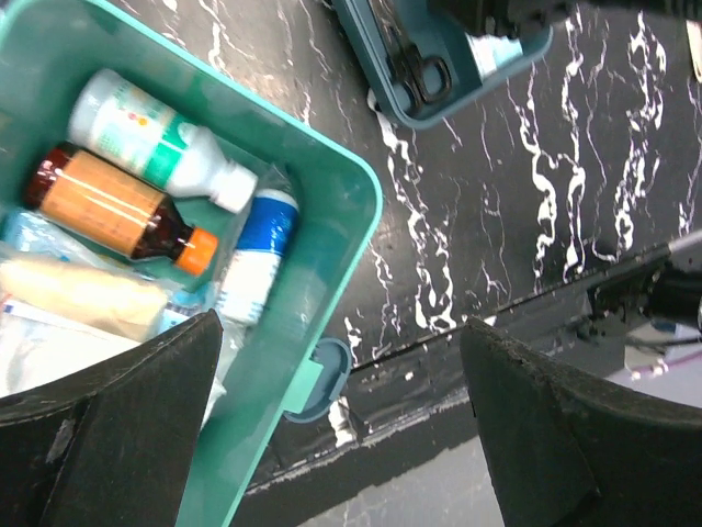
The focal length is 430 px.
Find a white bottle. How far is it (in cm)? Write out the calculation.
Position in the image: (117, 121)
Edges: (146, 180), (181, 115)
Apparent size = √((181 − 146)² + (180 − 115)²) = 74 px
Real size ≈ 4.1 cm
Distance = focal length × real size ÷ apparent size = 430 × 4.1 ÷ 74 = 23.8 cm
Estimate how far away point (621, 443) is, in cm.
6.1
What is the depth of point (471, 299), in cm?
38.9
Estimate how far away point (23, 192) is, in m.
0.224
